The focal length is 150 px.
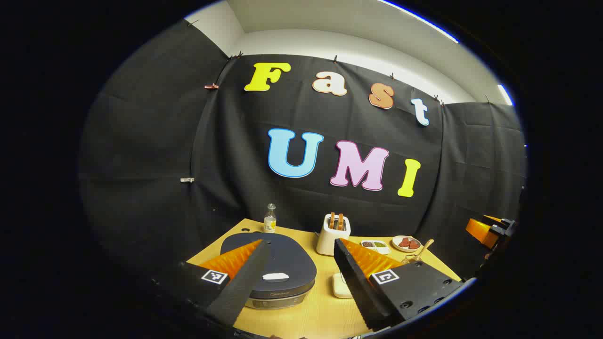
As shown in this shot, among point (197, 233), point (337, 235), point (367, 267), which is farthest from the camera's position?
point (197, 233)

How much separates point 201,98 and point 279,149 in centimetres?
72.9

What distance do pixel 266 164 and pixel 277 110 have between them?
38.6cm

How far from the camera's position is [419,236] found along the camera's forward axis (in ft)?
2.918

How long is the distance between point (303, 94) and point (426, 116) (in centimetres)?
104.8

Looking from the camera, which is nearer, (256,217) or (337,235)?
(337,235)

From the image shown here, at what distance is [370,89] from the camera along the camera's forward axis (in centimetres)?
88.8

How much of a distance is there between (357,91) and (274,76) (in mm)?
602

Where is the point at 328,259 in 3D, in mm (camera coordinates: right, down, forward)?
(104, 434, 563)

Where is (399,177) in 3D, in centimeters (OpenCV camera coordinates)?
(65.7, 3.7, 91.8)

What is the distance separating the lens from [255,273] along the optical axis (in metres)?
0.088

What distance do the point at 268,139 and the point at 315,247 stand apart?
732 millimetres

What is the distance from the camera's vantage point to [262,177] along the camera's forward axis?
88.8 centimetres

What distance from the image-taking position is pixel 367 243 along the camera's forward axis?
701 millimetres

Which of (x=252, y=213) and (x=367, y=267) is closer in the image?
(x=367, y=267)

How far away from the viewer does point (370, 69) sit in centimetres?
88.1

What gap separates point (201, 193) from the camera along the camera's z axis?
33.47 inches

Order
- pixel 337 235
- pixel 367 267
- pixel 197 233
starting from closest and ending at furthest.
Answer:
pixel 367 267 → pixel 337 235 → pixel 197 233

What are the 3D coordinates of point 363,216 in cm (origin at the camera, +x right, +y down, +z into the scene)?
(38.5, 32.7, 91.6)

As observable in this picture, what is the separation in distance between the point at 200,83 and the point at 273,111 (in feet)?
2.088

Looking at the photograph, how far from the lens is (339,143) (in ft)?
2.939

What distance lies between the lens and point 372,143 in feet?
2.945

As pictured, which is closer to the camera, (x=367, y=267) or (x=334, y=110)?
(x=367, y=267)
